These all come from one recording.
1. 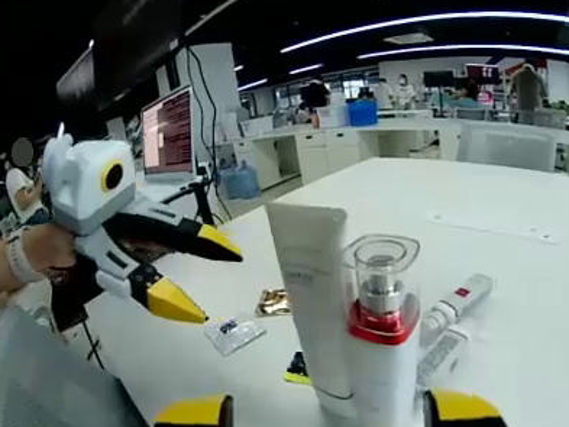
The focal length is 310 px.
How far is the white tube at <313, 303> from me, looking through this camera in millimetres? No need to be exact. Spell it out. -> One hundred eighty-one millimetres.
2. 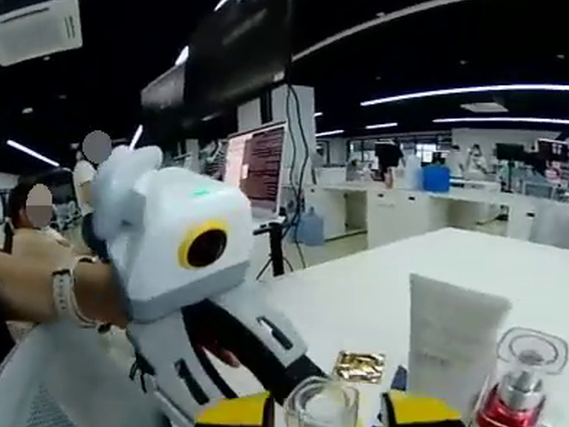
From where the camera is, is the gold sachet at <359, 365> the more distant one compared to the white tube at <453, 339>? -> Yes.
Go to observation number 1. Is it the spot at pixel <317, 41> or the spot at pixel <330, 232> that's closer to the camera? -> The spot at pixel <330, 232>.
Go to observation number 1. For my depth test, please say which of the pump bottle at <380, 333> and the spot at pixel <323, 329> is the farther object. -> The spot at pixel <323, 329>.
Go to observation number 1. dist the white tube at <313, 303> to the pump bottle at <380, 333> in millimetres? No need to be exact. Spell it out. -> Fifty millimetres.
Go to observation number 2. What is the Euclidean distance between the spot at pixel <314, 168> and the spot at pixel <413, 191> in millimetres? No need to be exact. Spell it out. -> One thousand six hundred ninety-one millimetres.
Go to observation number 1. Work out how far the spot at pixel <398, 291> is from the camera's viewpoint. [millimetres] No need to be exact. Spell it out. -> One hundred forty-six millimetres.
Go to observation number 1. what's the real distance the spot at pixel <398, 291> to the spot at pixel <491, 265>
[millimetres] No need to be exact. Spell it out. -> Three hundred twenty-five millimetres.
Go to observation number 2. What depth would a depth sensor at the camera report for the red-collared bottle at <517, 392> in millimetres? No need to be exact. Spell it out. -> Ninety-five millimetres.
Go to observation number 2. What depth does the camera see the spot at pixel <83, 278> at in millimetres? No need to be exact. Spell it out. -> One hundred eighty-seven millimetres.
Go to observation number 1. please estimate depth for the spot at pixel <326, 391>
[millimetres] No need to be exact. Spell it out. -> Two hundred eight millimetres.
